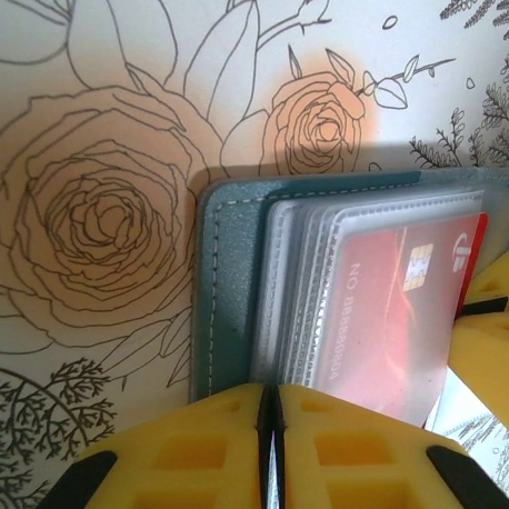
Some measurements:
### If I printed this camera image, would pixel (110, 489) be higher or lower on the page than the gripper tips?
lower

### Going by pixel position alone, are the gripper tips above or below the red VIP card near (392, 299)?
below

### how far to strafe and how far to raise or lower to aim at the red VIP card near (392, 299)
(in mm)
right: 28 and up: 18

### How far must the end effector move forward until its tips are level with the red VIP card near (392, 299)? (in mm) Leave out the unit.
13

